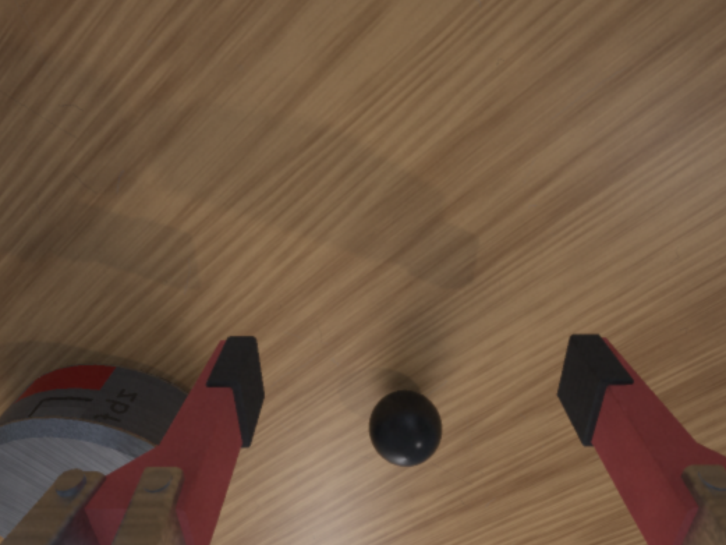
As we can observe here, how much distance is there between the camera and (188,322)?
17.0 centimetres

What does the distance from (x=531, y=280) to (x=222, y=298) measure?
106mm

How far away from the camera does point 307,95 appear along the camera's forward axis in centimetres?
13.2

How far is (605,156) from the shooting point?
0.138 meters

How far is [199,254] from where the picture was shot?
0.157 m

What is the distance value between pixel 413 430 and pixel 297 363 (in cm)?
4.9

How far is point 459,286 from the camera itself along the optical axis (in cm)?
16.0

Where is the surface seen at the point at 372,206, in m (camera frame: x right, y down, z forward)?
(0.003, -0.020, 0.147)

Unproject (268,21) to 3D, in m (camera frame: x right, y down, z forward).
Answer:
(-0.024, -0.064, 0.124)

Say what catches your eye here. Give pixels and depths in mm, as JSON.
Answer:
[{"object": "can", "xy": [66, 435], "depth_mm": 150}, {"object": "ball", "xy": [406, 428], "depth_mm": 161}]

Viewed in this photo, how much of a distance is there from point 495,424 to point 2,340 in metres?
0.191

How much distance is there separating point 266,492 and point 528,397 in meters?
0.124

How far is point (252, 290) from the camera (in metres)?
0.163

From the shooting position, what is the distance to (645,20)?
0.122 meters

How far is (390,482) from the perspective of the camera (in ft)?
0.689
